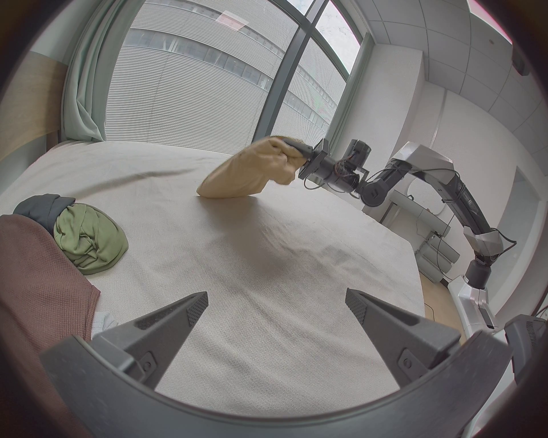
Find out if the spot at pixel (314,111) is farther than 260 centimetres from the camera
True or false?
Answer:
false
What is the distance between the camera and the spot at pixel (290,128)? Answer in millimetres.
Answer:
1445 millimetres from the camera.
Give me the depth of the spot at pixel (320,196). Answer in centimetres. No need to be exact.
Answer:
The camera is 89 centimetres from the spot at pixel (320,196).
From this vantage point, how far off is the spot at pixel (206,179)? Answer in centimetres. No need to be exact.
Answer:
Roughly 34 centimetres from the viewpoint.
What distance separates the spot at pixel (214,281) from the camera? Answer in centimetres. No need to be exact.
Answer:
I'd estimate 19 centimetres.
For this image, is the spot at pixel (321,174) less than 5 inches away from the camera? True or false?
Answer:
false
